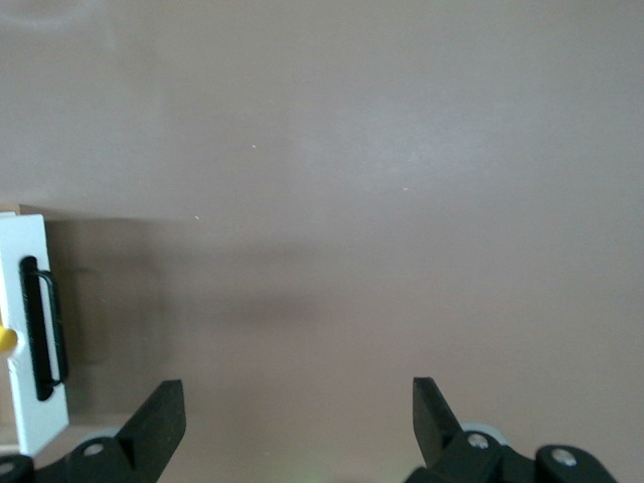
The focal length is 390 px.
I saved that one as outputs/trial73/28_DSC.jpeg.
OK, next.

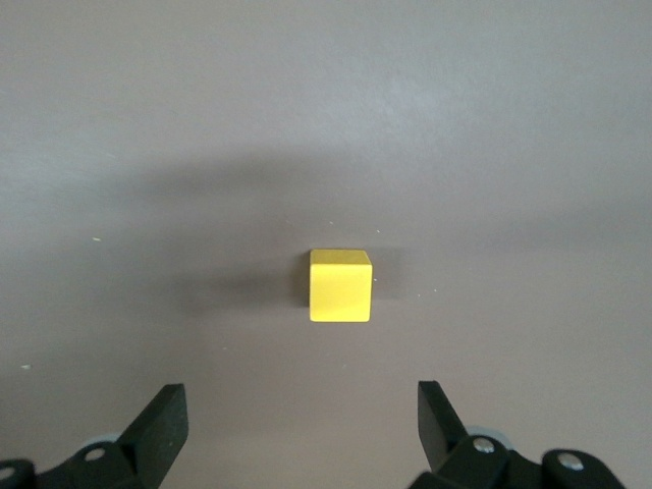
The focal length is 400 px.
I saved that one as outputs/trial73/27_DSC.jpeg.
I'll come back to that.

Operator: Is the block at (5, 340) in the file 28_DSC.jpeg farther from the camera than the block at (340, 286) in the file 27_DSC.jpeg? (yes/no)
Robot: Yes.
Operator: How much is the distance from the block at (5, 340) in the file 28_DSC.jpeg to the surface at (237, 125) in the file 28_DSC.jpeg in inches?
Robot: About 17.2 inches.
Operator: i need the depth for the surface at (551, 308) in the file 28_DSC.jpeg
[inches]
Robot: About 25.4 inches.
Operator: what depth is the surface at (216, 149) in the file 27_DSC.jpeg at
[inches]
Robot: About 13.6 inches.
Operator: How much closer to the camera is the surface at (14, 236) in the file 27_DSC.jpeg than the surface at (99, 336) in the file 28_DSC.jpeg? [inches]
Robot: 13.4 inches.
